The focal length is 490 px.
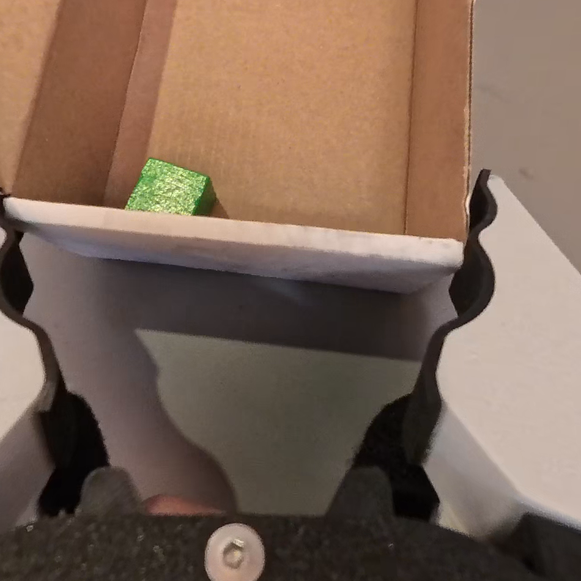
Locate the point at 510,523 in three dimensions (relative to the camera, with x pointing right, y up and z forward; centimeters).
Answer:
(2.6, -2.7, 6.8)

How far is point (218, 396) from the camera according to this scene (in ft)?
0.510

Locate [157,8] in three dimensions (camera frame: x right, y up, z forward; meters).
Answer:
(-0.050, 0.105, 0.165)

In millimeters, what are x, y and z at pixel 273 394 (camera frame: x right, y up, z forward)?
(-7, -30, 156)

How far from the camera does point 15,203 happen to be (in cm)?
10.5

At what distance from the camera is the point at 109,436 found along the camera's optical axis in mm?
154

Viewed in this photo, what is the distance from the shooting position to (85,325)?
158 millimetres

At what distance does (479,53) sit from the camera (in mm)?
169

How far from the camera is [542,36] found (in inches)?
6.69

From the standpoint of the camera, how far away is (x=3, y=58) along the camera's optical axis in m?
0.105

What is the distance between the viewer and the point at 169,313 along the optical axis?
6.23 inches

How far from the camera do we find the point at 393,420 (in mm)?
155
